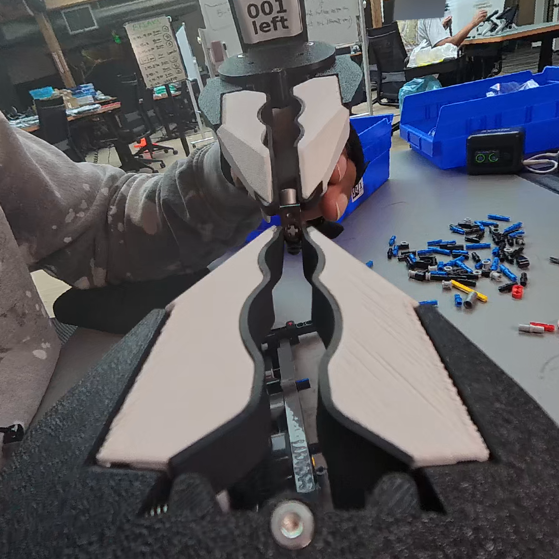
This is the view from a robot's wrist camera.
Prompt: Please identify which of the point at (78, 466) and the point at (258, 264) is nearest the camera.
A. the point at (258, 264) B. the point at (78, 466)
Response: B. the point at (78, 466)

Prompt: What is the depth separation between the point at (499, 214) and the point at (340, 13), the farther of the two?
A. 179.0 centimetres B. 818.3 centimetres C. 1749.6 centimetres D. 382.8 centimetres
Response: A. 179.0 centimetres

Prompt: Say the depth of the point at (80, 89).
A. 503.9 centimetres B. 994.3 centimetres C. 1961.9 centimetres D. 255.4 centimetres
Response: A. 503.9 centimetres

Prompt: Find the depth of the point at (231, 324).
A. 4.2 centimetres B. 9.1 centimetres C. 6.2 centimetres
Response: B. 9.1 centimetres

